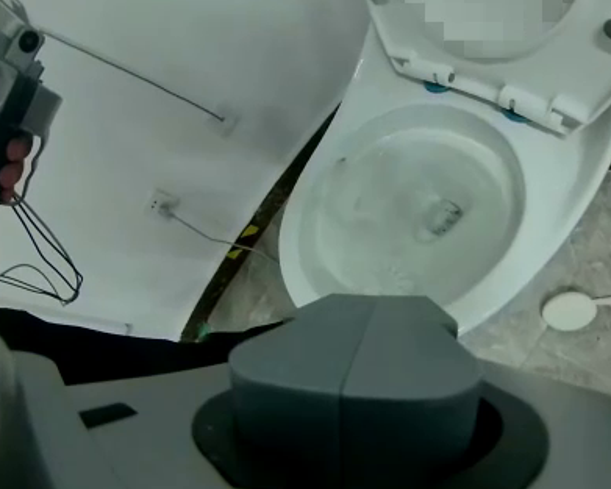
[request] At what distance from the camera does the spot at column 217, row 191 appear, in centimetres? Round it.
[reply] 86 cm.
[request] For the log: distance between the spot at column 278, row 203 and the spot at column 397, row 155, in centimetres? Round it.
[reply] 67 cm.
[request] Along the viewing direction, how far away is the spot at column 289, row 172, in centimetres? Round it.
[reply] 97 cm.
[request] Which object has the greater depth, the spot at column 564, row 146 or the spot at column 352, row 200?
[reply] The spot at column 352, row 200.
[request] Distance, the spot at column 289, row 172 to the spot at column 352, row 200, in centimetres? Round it.
[reply] 59 cm.
